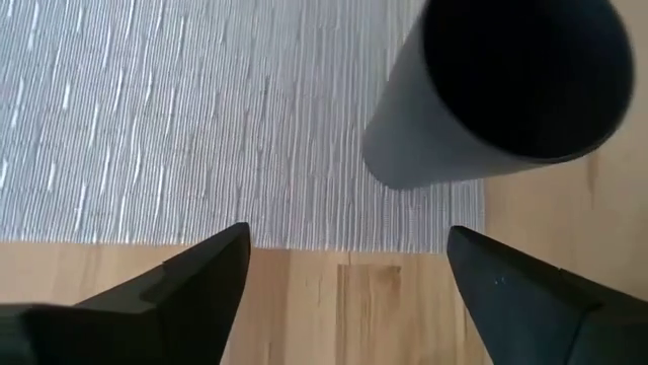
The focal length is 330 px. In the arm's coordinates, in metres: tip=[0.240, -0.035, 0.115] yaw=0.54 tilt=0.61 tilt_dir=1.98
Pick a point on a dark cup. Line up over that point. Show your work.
Dark cup: at (443, 131)
Going straight down, the gripper lands at: (327, 257)
Gap right in the image ≈ 0.029 m
Gap up in the image ≈ 0.036 m
Image right, in the arm's axes = (cos(yaw), sin(yaw)) = (cos(0.54), sin(0.54)) = (0.858, 0.514)
Image up, in the arm's axes = (-sin(yaw), cos(yaw)) = (-0.514, 0.858)
Move = gap right × image right + gap up × image up = 0.029 × (0.858, 0.514) + 0.036 × (-0.514, 0.858) = (0.006, 0.046) m
Goal = tip + move = (0.240, -0.035) + (0.006, 0.046) = (0.246, 0.011) m
Distance to move = √(0.006² + 0.046²) = 0.046 m
Already lined up (within 0.02 m)? 0.046 ≥ 0.02, so no
